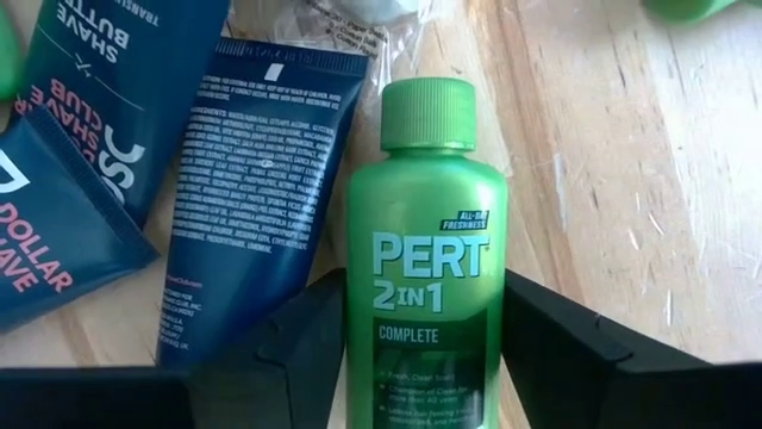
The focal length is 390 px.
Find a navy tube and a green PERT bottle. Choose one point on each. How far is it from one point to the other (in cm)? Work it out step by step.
Navy tube: at (256, 179), depth ≈ 8.4 cm
Green PERT bottle: at (425, 240), depth ≈ 8.0 cm
Gap across the image ≈ 3.9 cm
Depth gap = 8.4 − 8.0 = 0.4 cm
Total distance = √(gap across the image² + depth gap²) = √(3.9² + 0.4²) = 3.9 cm
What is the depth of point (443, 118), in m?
0.083
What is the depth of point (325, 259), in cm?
10.3
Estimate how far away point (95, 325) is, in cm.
10.5
